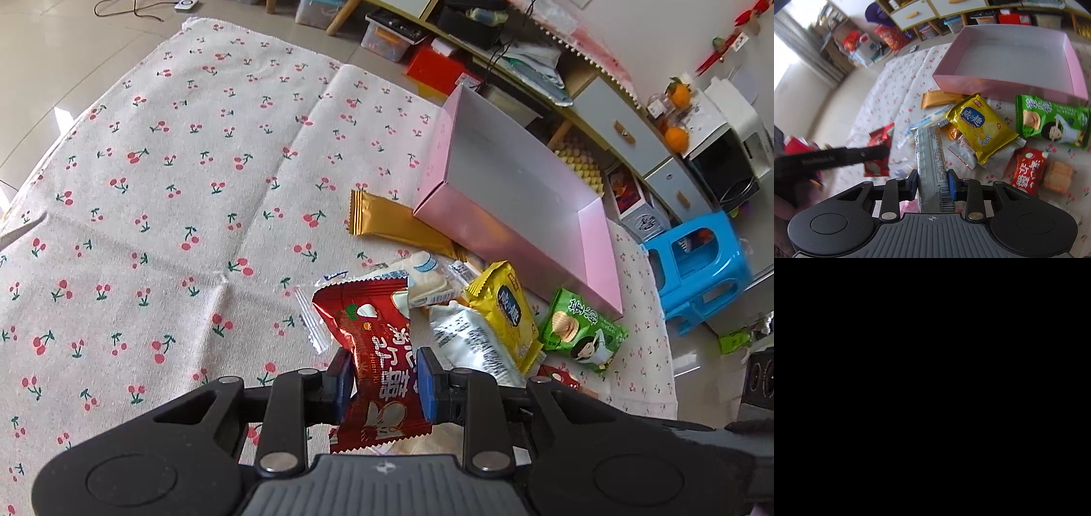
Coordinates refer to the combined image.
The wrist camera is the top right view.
<question>What's the depth of the spot at pixel <835, 40> in this frame?
1) 4 feet 2) 3 feet</question>
<answer>1</answer>
<question>Does the spot at pixel <954, 156> sit beyond the 0.4 feet mark from the camera?
1) No 2) Yes</question>
<answer>2</answer>
<question>Is the spot at pixel <872, 52> further away from the camera than the pink box at <1002, 87>?
1) Yes 2) No</question>
<answer>1</answer>
<question>Guess how far the spot at pixel <855, 55> is from the lens.
1) 17 feet 2) 9 feet 3) 34 feet 4) 5 feet</question>
<answer>4</answer>
<question>How much distance separates the camera from the spot at pixel <846, 70>?
1) 33 feet 2) 11 feet 3) 19 feet 4) 7 feet</question>
<answer>4</answer>
<question>Check whether the distance from the camera to the spot at pixel <931, 45> exceeds 2 feet.
1) No 2) Yes</question>
<answer>2</answer>
<question>Need depth of the spot at pixel <841, 27> from the camera.
1) 4 feet 2) 2 feet 3) 8 feet</question>
<answer>1</answer>
<question>How long would a straight line from the spot at pixel <835, 40> to the pink box at <1002, 87> be?
1) 7 feet 2) 13 feet 3) 24 feet</question>
<answer>1</answer>
